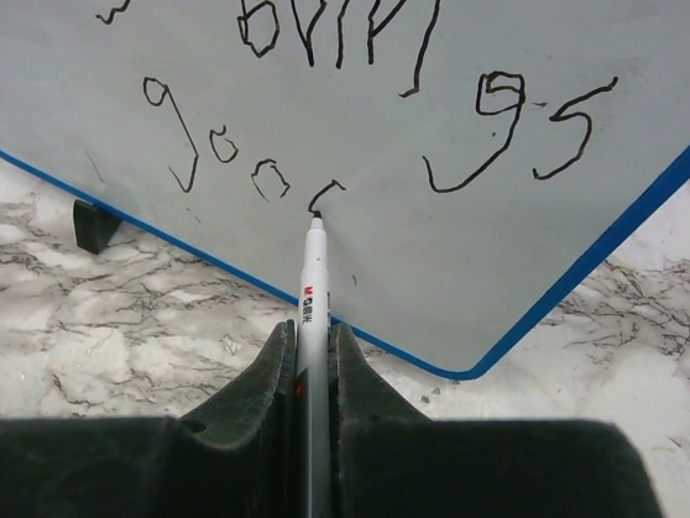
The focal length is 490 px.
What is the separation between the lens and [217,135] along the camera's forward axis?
0.601ft

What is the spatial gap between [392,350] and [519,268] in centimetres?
9.2

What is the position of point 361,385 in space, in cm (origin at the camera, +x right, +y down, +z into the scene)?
(0.3, 2.5, 9.6)

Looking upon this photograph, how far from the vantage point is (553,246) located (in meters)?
0.156

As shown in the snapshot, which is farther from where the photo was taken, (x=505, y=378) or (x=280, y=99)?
(x=505, y=378)

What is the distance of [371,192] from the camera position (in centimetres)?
17.2

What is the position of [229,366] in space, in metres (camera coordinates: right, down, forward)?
(-0.061, 0.057, 0.253)

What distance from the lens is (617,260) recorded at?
0.287 m

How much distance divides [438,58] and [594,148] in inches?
1.87

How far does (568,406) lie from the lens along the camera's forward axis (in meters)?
0.255

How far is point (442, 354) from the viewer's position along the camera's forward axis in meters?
0.226

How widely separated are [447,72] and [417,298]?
0.099 m

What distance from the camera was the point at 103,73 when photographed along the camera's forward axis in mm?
182

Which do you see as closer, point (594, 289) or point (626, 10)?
point (626, 10)

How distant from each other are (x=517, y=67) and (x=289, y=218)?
0.108 meters

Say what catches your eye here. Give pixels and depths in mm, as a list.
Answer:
- slim white marker (313, 282): 158 mm

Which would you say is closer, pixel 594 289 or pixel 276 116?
pixel 276 116

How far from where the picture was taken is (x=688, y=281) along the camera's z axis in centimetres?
28.5
